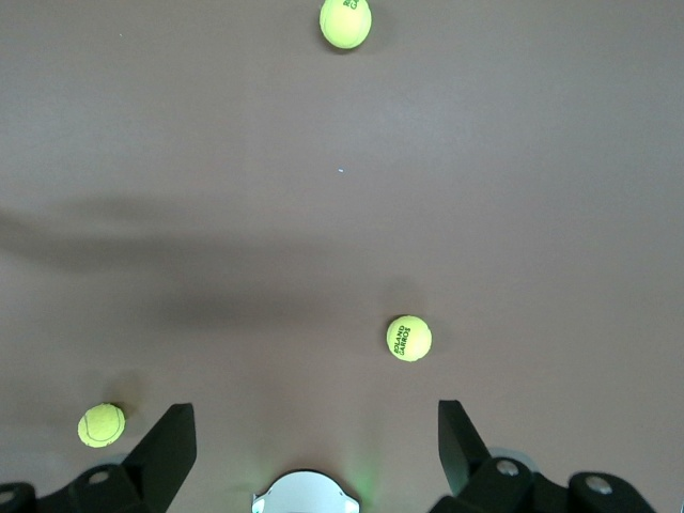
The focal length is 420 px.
[INFO] depth reading for the point at (181,22): 22.8 inches
[INFO] range the point at (181,22) to the point at (652,309): 33.3 inches
[INFO] the point at (105,93) distance from lens: 23.5 inches
